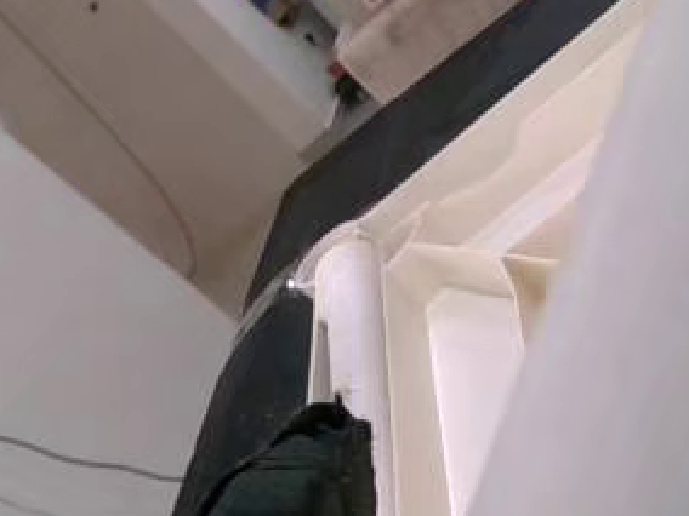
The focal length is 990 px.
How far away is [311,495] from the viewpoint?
0.282ft

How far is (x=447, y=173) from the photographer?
524mm

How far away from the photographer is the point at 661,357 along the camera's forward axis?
2.75 inches

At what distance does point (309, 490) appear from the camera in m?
0.09

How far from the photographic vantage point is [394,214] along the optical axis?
538 millimetres

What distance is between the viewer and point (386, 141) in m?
0.76

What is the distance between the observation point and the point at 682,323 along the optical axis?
6.9 cm
